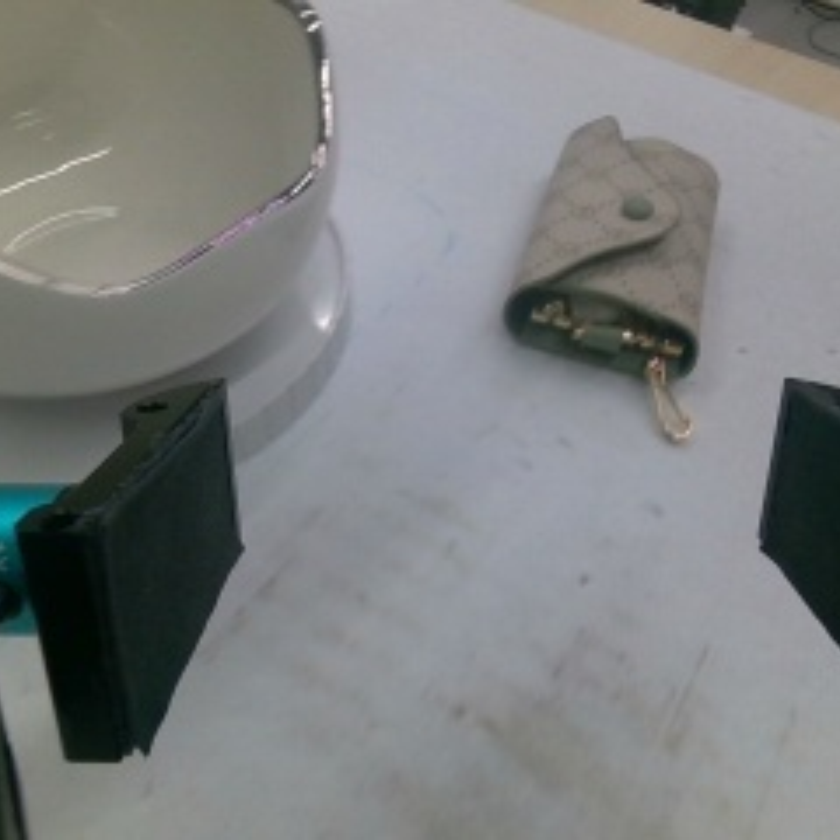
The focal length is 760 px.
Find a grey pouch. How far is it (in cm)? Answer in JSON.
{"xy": [610, 278], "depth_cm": 23.5}
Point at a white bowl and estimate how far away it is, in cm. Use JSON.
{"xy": [19, 176], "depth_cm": 21.8}
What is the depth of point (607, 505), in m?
0.211
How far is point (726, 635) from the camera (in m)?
0.189
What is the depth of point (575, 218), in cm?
25.0
